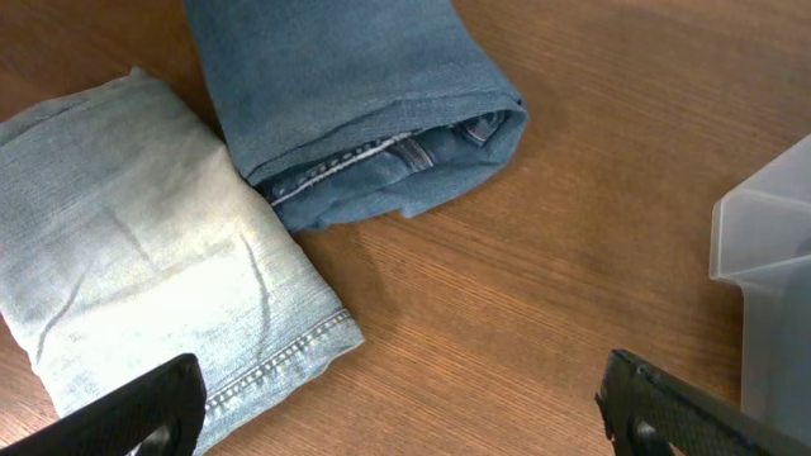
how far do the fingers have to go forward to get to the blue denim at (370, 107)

18.9 cm.

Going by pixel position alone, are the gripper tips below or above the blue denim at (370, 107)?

Below.

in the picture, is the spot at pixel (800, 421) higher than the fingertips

No.

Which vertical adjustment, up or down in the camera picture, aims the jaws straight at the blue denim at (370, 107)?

Up.

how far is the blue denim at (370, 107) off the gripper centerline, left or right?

Left by 2.1 cm.

